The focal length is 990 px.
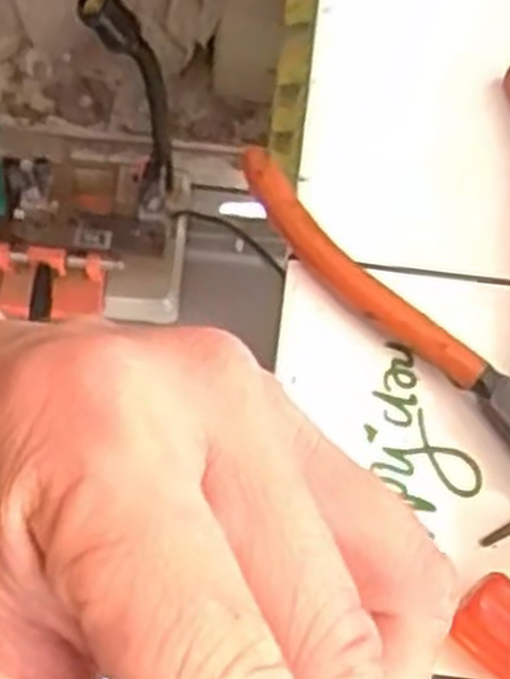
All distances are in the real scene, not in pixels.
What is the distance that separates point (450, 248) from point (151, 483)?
204 millimetres

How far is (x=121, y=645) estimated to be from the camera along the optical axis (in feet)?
0.381

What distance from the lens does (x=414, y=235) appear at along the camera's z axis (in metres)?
0.309

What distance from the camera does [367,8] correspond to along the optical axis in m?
0.342

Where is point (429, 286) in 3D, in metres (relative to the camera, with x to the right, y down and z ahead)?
(0.052, -0.015, 0.305)

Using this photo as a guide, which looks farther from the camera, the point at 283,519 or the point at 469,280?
the point at 469,280

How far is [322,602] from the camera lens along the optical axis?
0.132 meters

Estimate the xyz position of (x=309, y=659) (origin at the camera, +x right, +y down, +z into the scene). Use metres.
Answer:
(0.007, 0.043, 0.129)

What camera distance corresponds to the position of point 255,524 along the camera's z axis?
0.442 ft

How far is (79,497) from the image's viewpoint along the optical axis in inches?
4.66

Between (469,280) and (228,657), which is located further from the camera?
(469,280)

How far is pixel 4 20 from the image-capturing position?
112.5cm

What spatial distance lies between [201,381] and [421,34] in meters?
0.232

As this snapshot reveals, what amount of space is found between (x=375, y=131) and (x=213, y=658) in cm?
23.4

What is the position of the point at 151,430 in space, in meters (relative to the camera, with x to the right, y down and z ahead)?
(-0.013, 0.011, 0.125)

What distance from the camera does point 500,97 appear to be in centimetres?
33.0

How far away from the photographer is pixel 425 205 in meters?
0.313

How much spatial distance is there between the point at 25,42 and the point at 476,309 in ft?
3.018
